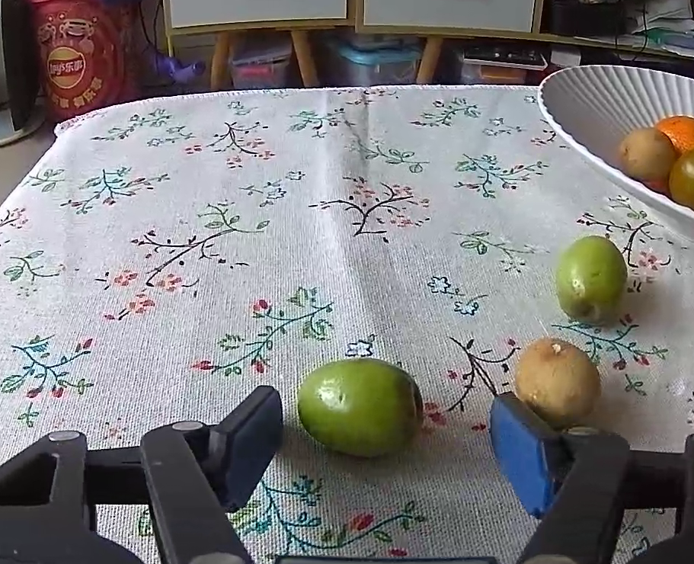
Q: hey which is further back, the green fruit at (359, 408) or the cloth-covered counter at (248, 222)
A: cloth-covered counter
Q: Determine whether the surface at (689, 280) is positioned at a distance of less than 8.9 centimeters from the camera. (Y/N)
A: N
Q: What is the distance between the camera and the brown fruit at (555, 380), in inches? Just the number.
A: 5.9
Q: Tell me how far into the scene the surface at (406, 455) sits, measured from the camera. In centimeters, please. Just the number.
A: 15.2
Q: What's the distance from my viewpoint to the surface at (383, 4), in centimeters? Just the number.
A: 102.6
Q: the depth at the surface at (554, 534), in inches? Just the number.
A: 2.6
